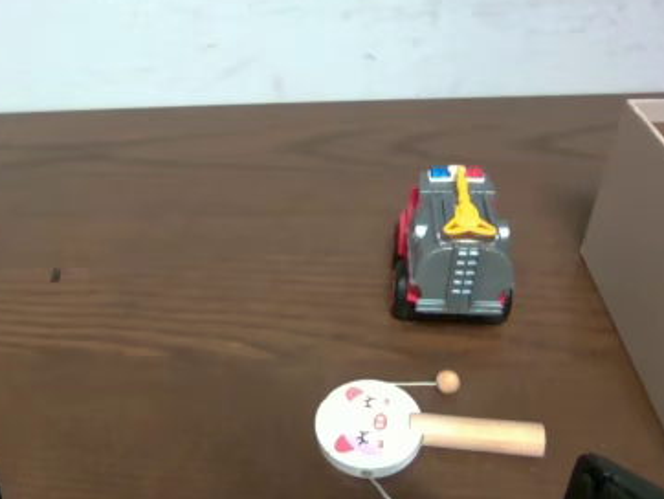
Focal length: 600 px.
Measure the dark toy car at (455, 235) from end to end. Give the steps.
Physical size ≈ 8.5 cm
Opposite edges: (452, 316), (458, 164)
Size in pixels = √((458 − 452)² + (316 − 164)²) = 152 px
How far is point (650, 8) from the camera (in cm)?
52.9
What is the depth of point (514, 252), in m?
0.39
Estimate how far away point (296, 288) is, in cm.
37.9
